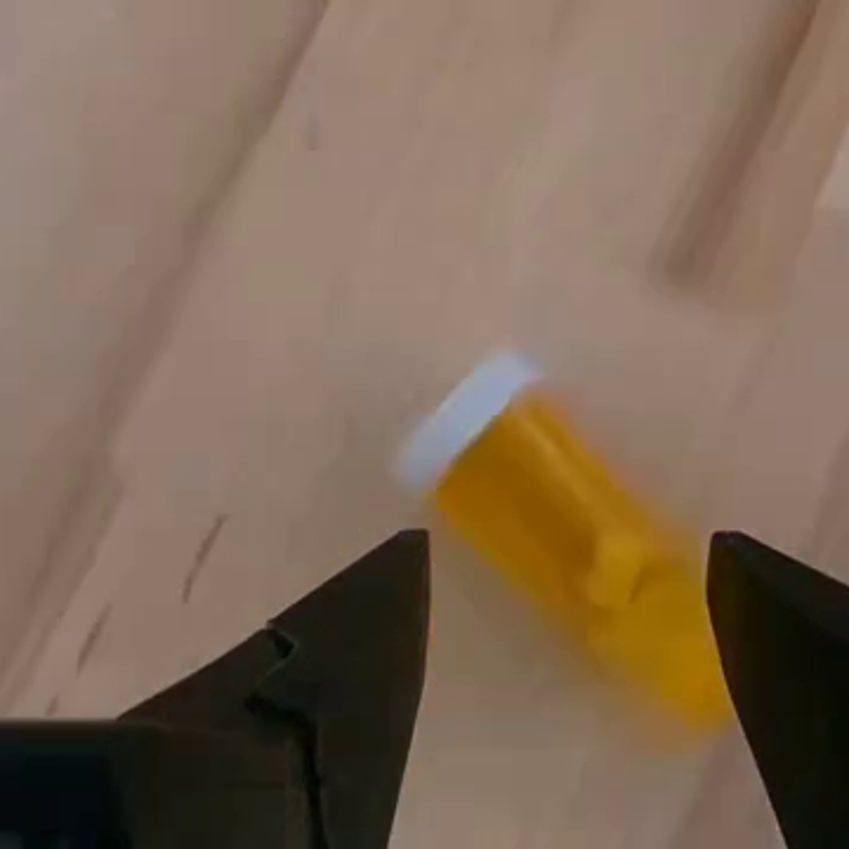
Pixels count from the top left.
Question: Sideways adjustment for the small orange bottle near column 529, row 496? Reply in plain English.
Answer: About 0.7 centimetres to the left, I think.

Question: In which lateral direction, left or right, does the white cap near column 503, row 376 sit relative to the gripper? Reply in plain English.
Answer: The white cap near column 503, row 376? left.

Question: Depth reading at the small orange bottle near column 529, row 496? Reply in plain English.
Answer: Around 11.9 centimetres.

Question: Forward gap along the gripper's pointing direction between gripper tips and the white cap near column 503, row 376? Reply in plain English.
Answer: The white cap near column 503, row 376: 3.0 centimetres.

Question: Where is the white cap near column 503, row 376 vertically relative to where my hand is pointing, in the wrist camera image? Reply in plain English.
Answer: Just 1.9 centimetres up.

